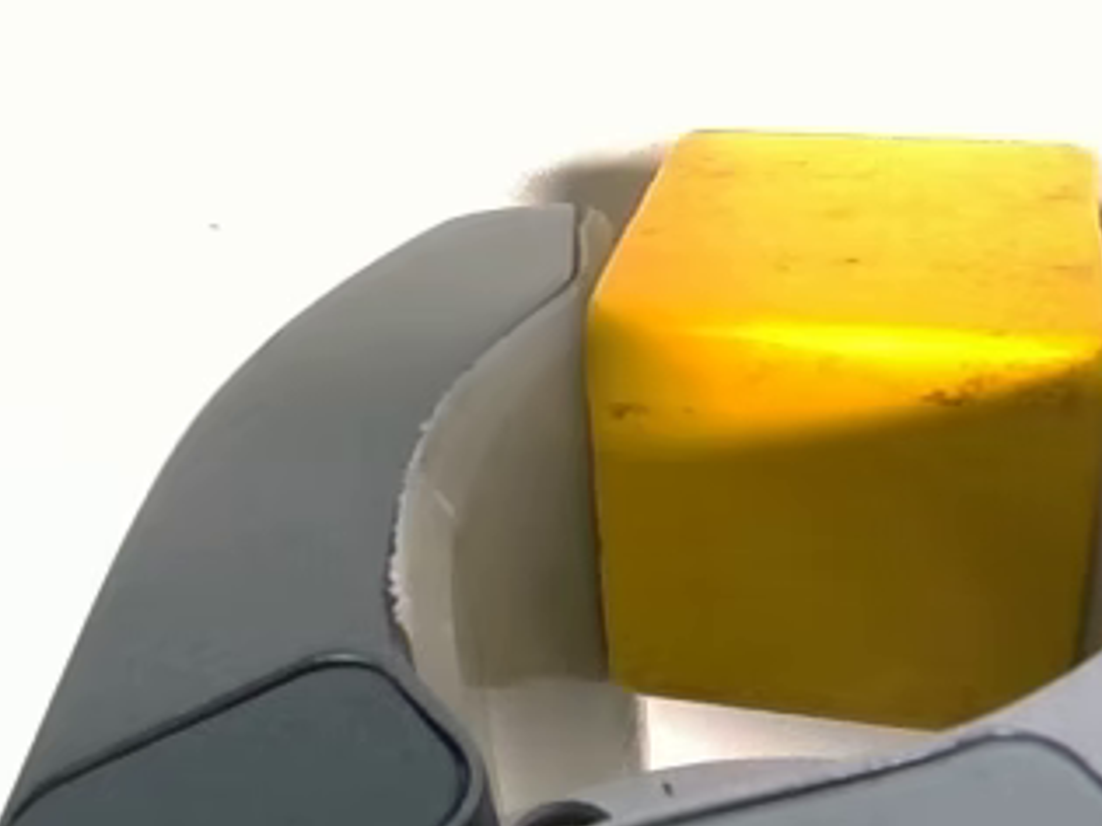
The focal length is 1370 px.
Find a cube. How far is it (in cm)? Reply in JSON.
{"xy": [851, 421], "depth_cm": 10.1}
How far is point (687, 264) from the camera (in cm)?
10.8
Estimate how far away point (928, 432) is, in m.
0.100
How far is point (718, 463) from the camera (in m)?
0.106
